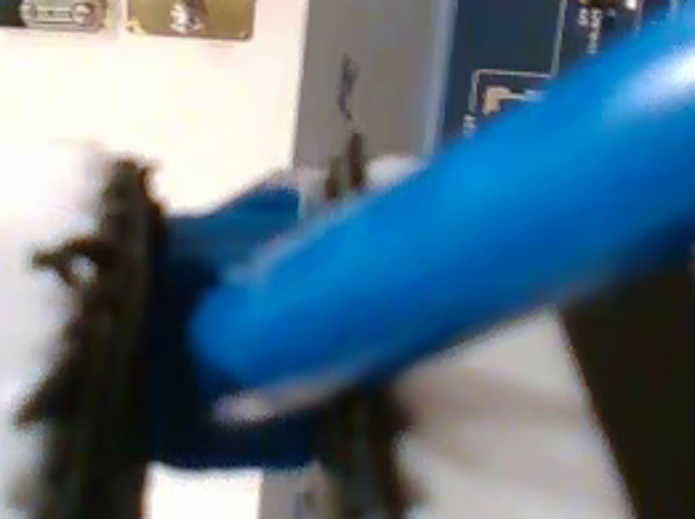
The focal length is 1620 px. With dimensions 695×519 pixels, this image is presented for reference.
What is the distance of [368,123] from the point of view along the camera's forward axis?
399mm

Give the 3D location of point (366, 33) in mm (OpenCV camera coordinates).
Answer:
(5, -58, 412)

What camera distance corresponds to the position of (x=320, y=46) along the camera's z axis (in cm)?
49.0

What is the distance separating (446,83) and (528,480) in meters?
0.255

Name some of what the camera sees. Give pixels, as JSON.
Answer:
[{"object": "blue cable", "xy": [691, 118]}]

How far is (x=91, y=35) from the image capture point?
9.174 feet

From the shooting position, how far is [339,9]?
0.456 metres

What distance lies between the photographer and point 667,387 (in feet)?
0.267

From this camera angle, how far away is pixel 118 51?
110.96 inches

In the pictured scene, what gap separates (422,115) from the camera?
33.5cm

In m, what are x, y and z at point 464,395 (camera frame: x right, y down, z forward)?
(0.006, 0.007, 0.080)

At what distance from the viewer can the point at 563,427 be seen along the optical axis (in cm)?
7.8
